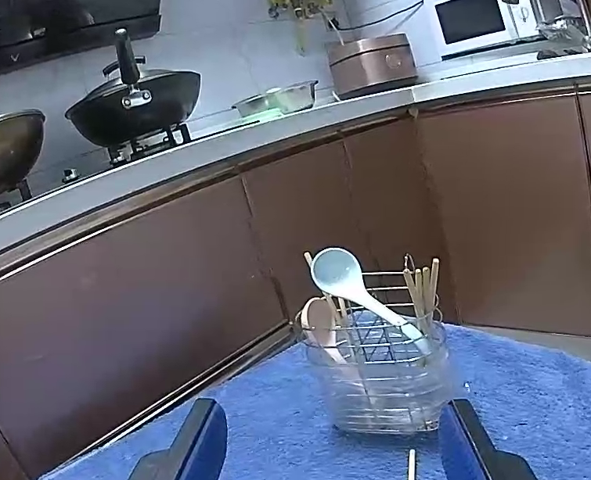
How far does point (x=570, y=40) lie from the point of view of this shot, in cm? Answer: 125.8 cm.
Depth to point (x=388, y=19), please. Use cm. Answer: It's 177.8 cm away.
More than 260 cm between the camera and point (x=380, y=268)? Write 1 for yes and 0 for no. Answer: 0
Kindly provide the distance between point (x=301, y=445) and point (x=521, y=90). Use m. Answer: Around 0.944 m, point to point.
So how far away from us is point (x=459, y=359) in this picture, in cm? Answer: Looks like 55.9 cm.
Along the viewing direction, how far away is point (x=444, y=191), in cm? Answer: I'd estimate 128.3 cm.
